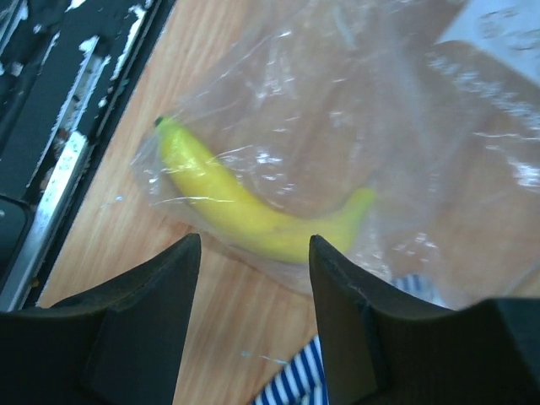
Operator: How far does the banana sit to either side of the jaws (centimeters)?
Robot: My estimate is 1.3 centimeters right.
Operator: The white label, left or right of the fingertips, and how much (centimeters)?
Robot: Close to 19.4 centimeters right.
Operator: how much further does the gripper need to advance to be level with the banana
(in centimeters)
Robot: Around 5.2 centimeters forward.
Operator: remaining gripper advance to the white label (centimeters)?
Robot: Approx. 21.2 centimeters.
